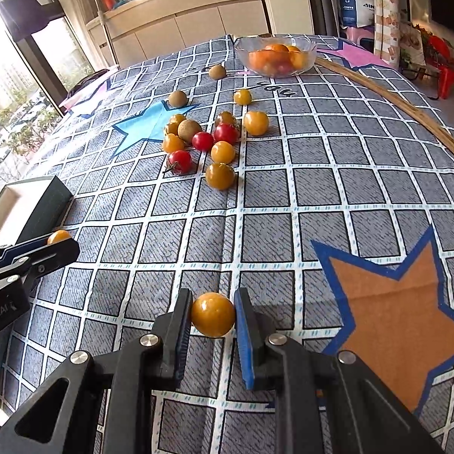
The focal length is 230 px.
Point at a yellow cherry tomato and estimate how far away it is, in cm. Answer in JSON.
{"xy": [214, 314], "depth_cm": 10.8}
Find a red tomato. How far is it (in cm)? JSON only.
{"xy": [224, 131], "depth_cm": 19.9}
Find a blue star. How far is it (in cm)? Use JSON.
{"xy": [148, 123], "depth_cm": 28.3}
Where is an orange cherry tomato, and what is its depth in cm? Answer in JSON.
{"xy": [58, 236], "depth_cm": 15.0}
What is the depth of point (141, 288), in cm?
15.9
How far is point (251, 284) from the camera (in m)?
0.14
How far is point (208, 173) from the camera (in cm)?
17.7
